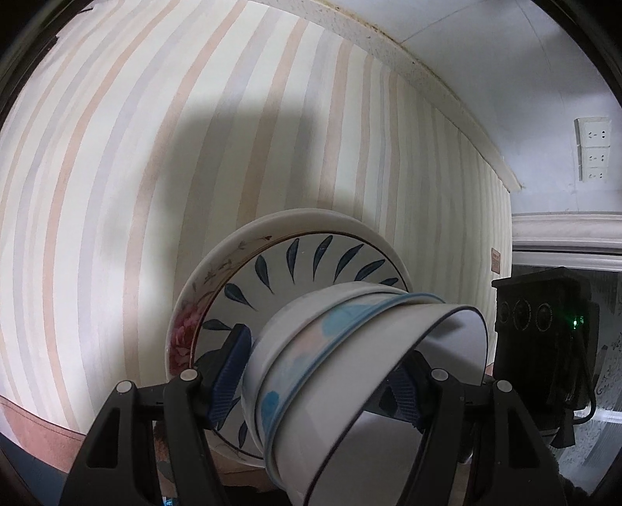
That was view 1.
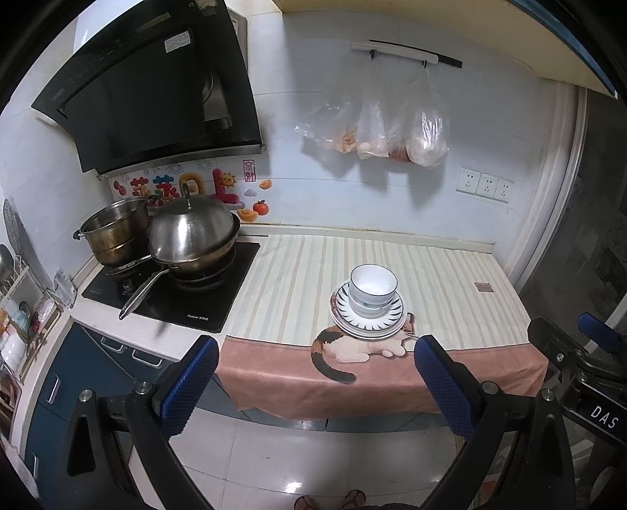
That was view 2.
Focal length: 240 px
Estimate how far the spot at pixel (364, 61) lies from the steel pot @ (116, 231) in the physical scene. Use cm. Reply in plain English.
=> I'd say 95.0 cm.
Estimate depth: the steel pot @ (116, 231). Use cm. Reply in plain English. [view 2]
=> Maybe 61.0 cm.
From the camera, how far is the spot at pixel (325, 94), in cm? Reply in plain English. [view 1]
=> Its depth is about 19.9 cm.
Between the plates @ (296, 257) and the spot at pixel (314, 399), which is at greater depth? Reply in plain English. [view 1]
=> the plates @ (296, 257)
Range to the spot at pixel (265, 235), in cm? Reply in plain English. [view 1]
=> That's 12.8 cm.
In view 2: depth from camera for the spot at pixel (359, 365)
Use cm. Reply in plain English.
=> Roughly 52.1 cm from the viewpoint.
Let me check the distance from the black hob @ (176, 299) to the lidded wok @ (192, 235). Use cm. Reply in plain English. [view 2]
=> Estimated: 22.0 cm.
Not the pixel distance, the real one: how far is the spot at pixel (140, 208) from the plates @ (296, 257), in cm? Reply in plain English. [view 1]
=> Around 11.6 cm.
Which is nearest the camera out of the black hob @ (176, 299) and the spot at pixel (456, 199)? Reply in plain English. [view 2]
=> The black hob @ (176, 299) sits closer.
